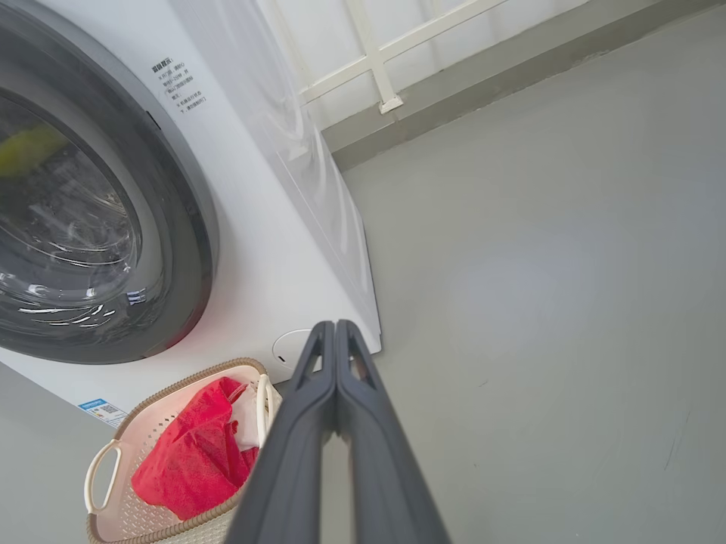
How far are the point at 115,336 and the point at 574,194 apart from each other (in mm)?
754

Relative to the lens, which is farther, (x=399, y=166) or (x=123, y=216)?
(x=399, y=166)

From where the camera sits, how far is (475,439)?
44.4 centimetres

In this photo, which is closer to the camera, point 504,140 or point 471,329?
point 471,329

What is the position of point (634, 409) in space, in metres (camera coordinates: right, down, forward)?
(0.279, 0.142, 0.404)

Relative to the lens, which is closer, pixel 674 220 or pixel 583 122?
pixel 674 220

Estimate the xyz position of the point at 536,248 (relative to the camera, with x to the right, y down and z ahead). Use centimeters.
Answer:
(27.3, -3.7, 61.6)

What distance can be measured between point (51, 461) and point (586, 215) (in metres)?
1.149

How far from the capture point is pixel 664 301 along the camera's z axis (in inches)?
18.72

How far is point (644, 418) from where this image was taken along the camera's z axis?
1.295ft

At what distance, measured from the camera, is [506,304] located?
0.563m

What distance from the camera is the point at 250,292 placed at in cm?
47.5

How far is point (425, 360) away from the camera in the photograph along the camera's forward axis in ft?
1.801

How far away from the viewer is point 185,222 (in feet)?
1.158

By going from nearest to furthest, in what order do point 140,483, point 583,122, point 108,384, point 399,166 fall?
point 140,483 → point 108,384 → point 583,122 → point 399,166

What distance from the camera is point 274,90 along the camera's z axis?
0.491 metres

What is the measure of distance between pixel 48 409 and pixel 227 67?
38.67 inches

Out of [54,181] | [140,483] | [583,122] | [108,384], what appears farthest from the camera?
[583,122]

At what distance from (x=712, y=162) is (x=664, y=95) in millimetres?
248

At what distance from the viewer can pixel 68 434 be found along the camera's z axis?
0.753m

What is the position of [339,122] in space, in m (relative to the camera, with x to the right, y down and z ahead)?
(-0.072, -0.466, 1.141)

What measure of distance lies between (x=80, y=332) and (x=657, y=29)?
1386 mm

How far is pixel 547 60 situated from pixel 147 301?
107.9 centimetres
